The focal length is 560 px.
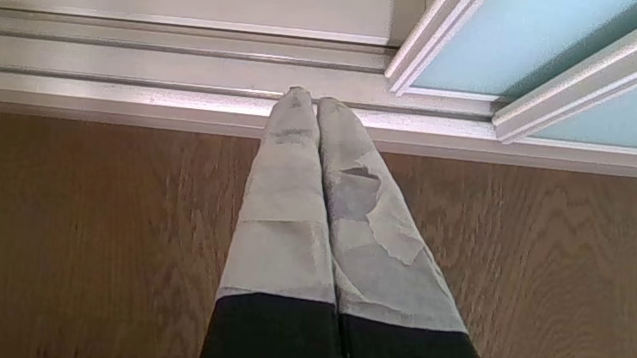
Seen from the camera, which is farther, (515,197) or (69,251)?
(515,197)

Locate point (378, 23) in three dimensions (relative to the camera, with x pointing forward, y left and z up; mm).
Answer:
(574, -61, 161)

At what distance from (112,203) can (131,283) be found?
9.0 cm

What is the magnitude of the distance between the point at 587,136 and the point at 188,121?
1.292 feet

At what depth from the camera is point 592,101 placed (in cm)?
43.3

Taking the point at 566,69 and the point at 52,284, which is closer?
the point at 566,69

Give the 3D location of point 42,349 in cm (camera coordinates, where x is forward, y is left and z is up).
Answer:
(56.6, 28.9, -17.9)

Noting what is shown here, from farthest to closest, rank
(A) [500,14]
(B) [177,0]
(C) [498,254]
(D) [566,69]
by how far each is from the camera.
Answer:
(C) [498,254] → (B) [177,0] → (D) [566,69] → (A) [500,14]

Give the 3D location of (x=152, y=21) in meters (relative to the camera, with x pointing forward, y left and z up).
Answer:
(0.555, 0.173, 0.164)

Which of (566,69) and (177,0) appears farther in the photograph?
(177,0)

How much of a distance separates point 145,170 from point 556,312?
18.54 inches

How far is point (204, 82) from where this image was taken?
0.555 metres

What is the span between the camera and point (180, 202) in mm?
601

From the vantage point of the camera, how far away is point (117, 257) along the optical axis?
586mm

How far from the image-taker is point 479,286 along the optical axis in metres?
0.628

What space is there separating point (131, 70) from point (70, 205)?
0.542 feet

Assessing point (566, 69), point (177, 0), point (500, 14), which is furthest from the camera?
point (177, 0)

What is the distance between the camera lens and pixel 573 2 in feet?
1.187

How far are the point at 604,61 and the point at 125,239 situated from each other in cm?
47.1

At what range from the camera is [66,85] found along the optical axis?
540 mm

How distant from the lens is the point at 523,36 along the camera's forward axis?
0.417m

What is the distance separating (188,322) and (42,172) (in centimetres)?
22.9

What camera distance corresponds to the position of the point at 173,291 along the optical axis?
0.589 m
